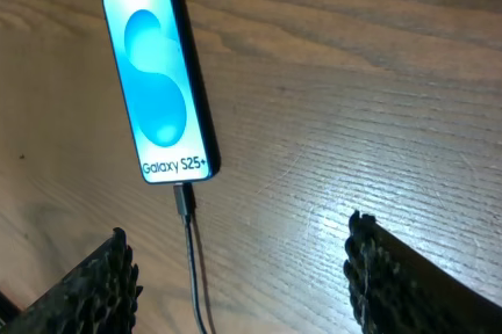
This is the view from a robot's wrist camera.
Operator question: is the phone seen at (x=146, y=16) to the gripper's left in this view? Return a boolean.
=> true
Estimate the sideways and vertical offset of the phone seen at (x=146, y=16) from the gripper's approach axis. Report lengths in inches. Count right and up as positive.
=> [-2.3, 1.1]
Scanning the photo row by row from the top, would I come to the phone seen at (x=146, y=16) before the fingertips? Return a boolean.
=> true
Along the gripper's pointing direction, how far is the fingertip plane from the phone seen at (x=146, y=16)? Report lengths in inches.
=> 8.1
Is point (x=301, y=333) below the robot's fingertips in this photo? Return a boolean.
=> true
